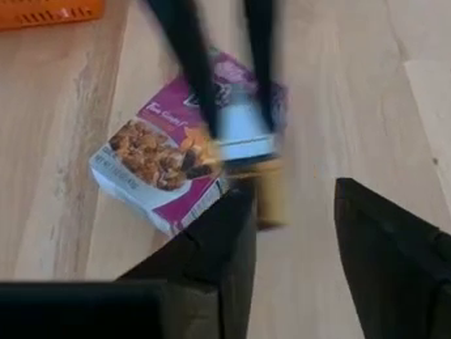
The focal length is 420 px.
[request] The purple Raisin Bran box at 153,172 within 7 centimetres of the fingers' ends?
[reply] No
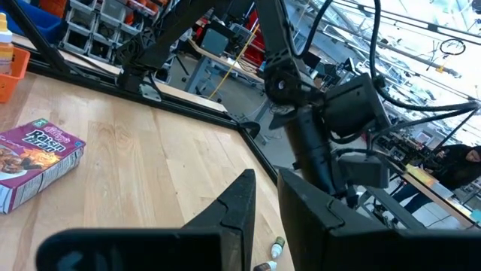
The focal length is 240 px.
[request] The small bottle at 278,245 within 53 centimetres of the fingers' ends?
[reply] Yes
